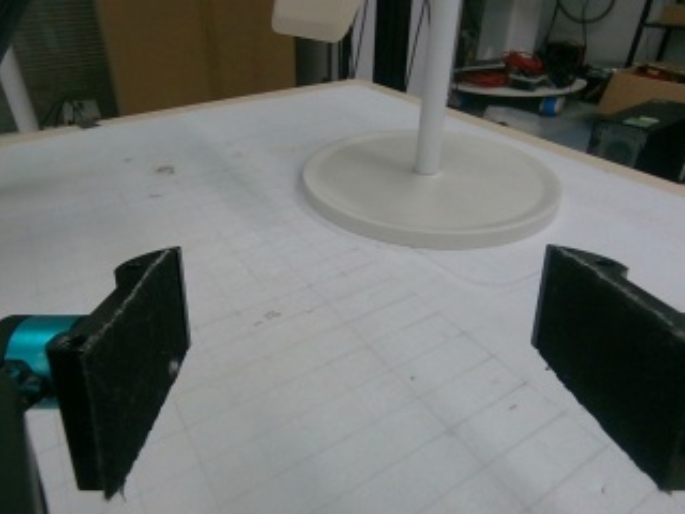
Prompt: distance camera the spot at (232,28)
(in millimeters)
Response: Approx. 1674 millimeters.

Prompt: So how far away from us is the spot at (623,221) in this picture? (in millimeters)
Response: Approx. 349 millimeters.

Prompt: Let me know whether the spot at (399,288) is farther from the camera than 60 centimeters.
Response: No.

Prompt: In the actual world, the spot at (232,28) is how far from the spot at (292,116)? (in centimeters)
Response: Approx. 134.5 centimeters.

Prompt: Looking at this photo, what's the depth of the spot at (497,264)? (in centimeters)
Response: Approx. 30.0 centimeters.

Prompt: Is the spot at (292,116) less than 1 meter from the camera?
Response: Yes.

